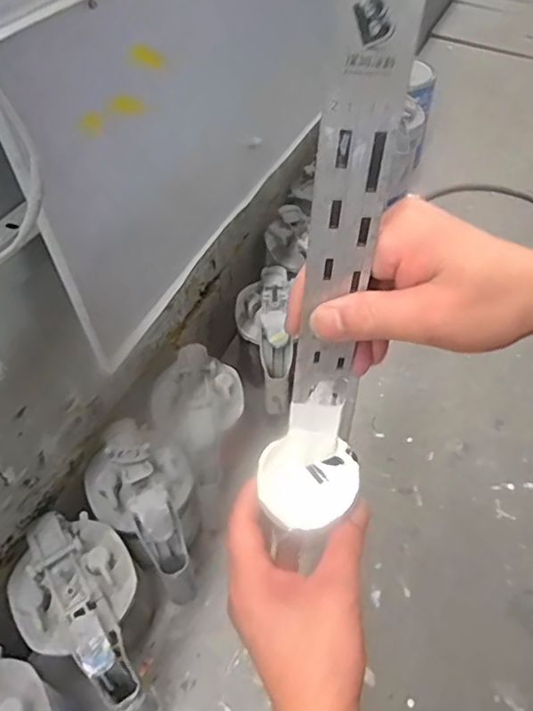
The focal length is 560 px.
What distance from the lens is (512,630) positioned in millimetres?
659

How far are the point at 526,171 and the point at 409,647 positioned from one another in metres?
1.161

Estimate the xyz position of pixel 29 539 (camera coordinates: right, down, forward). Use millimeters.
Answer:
(-226, 177, 575)

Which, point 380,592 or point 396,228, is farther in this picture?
point 380,592

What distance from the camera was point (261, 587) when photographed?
33.3 cm

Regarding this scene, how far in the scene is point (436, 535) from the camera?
73.0 centimetres

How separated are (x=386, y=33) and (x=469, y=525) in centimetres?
68.8

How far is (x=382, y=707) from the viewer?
61.4cm

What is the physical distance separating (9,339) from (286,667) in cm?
34.3

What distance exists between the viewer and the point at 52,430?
0.584 metres

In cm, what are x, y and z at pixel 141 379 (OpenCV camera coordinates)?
(-14.8, 2.8, 69.9)

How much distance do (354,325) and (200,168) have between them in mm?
400

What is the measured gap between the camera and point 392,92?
20.6 centimetres

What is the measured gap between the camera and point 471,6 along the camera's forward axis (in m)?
2.097

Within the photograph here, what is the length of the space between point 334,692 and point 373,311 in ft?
0.663

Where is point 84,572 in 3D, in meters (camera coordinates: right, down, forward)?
(-0.169, 0.204, 0.558)

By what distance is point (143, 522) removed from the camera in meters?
0.568

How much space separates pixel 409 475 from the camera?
2.554ft

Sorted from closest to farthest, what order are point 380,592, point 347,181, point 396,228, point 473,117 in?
point 347,181 < point 396,228 < point 380,592 < point 473,117

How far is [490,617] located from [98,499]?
0.484 metres

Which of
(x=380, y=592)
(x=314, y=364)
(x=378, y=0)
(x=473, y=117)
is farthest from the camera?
(x=473, y=117)

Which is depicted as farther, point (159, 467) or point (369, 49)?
point (159, 467)

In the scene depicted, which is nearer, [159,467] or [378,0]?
[378,0]
